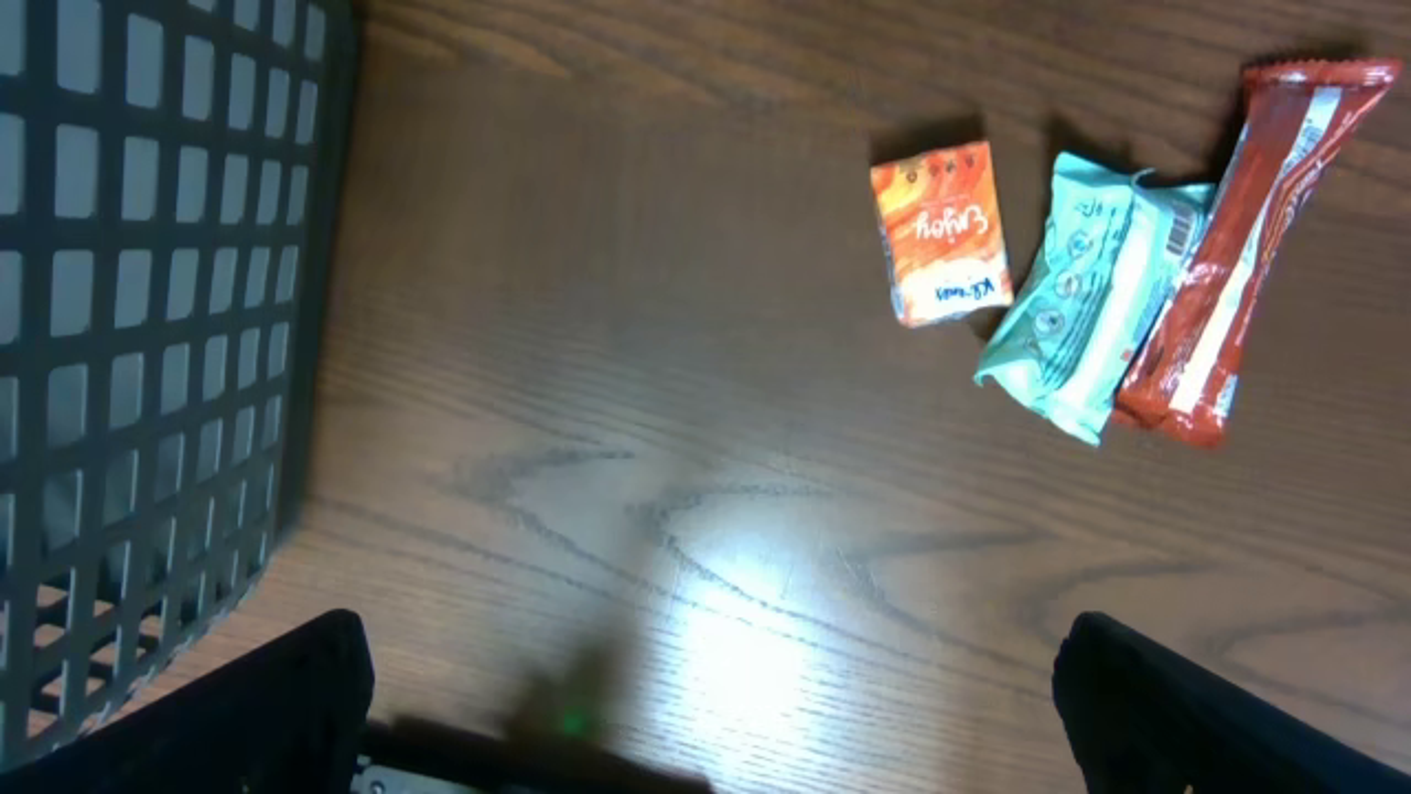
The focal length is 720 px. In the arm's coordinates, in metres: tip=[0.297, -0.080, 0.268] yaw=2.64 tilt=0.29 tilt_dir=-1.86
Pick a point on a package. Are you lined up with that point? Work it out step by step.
Package: at (938, 206)
Spot straight below the gripper: (743, 371)
Offset right in the picture ≈ 0.085 m
Offset up in the picture ≈ 0.080 m
Picture right, in the arm's axes = (cos(yaw), sin(yaw)) = (cos(2.64), sin(2.64)) = (-0.877, 0.481)
Picture up, in the arm's axes = (-sin(yaw), cos(yaw)) = (-0.481, -0.877)
Move = offset right × picture right + offset up × picture up = 0.085 × (-0.877, 0.481) + 0.080 × (-0.481, -0.877) = (-0.113, -0.029) m
Goal = tip + move = (0.297, -0.080) + (-0.113, -0.029) = (0.184, -0.109) m
Distance to move = √((-0.113)² + (-0.029)²) = 0.117 m
Lined up (within 0.02 m)? 0.117 ≥ 0.02, so no
